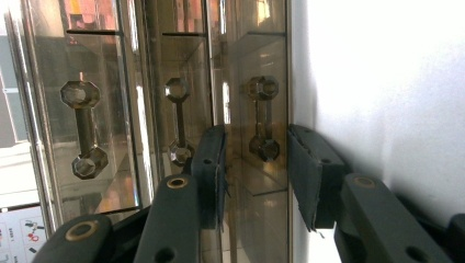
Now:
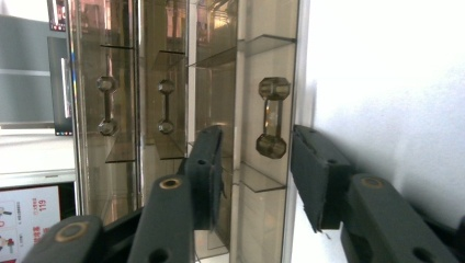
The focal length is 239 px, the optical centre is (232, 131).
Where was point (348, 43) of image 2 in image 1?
out of view
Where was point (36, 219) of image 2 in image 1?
hidden
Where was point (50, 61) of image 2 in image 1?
hidden
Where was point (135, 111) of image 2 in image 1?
[132, 133]
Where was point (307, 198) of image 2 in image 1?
on the gripper
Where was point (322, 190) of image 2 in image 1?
on the gripper
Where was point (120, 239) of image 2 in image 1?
on the gripper
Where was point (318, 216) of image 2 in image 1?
on the gripper
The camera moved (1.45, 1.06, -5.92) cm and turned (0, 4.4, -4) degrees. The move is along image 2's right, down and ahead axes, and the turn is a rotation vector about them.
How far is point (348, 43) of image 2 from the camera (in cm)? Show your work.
Match in image 1: out of view, so can't triangulate
Depth by eye ≈ 8.7 cm
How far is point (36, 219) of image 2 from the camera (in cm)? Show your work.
Match in image 1: hidden, so can't triangulate
Depth by eye ≈ 115.5 cm
